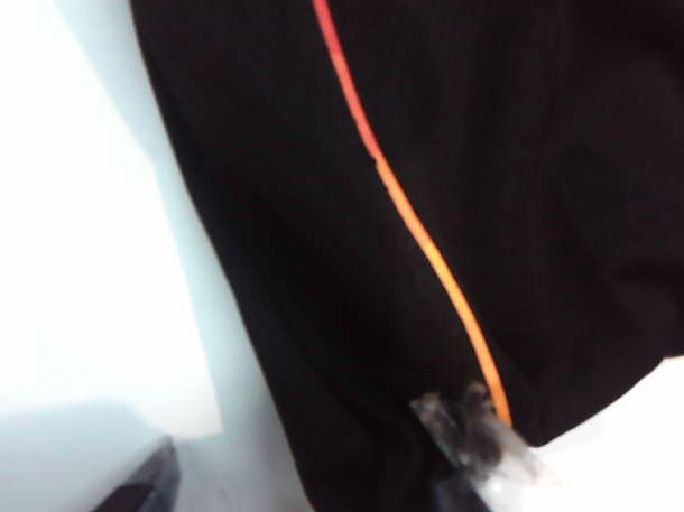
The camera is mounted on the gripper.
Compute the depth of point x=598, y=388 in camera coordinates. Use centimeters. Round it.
The depth is 12 centimeters.
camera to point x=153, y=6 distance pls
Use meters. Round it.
0.09 meters, roughly.
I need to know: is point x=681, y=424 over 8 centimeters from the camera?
Yes
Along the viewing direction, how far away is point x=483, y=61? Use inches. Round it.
Around 4 inches.
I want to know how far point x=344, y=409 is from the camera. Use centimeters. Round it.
Looks like 11 centimeters.
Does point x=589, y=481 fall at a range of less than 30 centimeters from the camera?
Yes
